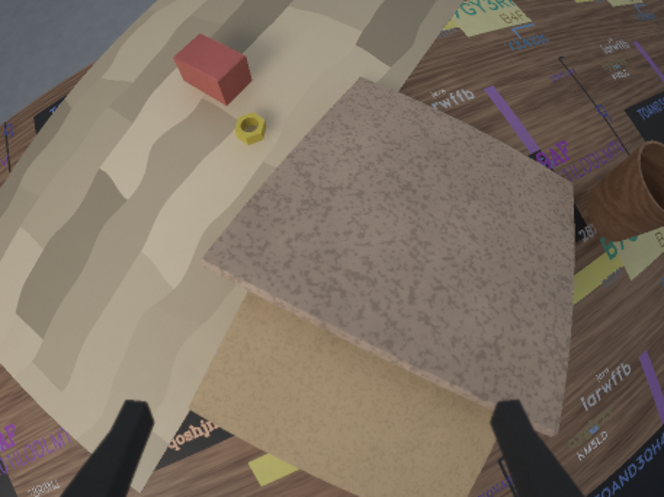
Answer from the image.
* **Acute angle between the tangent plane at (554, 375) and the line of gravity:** 67 deg
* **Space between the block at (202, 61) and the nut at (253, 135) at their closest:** 21 millimetres
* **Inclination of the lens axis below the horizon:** 75 deg
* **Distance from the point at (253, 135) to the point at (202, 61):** 69 millimetres
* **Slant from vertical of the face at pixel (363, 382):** 90 deg
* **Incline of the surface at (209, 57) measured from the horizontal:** 0 deg
